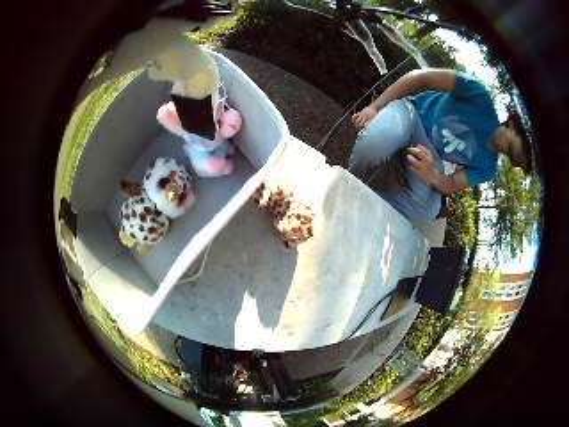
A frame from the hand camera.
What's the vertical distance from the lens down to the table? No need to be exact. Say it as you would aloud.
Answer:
Twenty-seven centimetres.
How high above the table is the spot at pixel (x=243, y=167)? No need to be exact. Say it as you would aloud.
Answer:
Two centimetres.
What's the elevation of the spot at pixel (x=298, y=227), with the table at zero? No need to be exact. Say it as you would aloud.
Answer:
Seven centimetres.
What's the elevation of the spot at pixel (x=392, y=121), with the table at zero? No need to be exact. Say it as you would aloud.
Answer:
Nine centimetres.
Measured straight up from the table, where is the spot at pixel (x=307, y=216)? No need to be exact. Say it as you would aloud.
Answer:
Seven centimetres.
